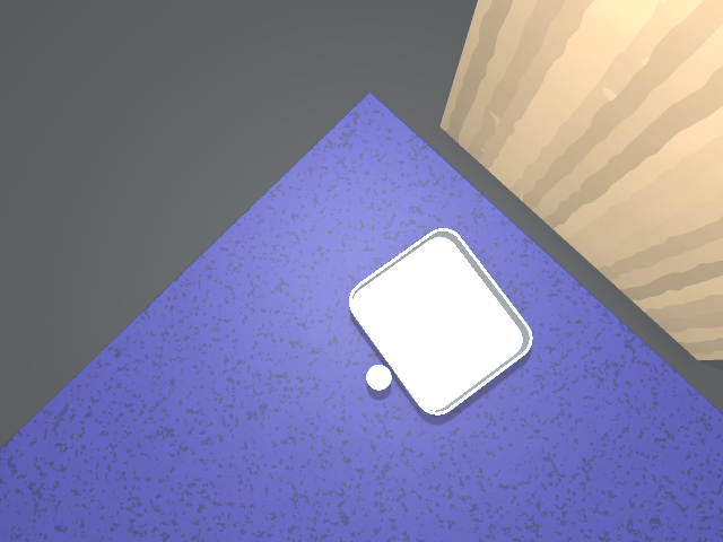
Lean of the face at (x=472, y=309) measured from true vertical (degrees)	90 deg
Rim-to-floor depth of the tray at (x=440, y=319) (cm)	4.3 centimetres
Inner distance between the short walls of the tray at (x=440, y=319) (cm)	22.5 centimetres
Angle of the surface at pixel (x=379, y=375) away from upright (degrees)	90 deg
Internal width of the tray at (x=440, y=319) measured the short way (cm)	19.6 centimetres
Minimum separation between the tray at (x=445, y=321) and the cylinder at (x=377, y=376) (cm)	0.6 centimetres
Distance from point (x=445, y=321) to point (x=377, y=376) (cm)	14.5 centimetres
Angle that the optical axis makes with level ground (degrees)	81 deg
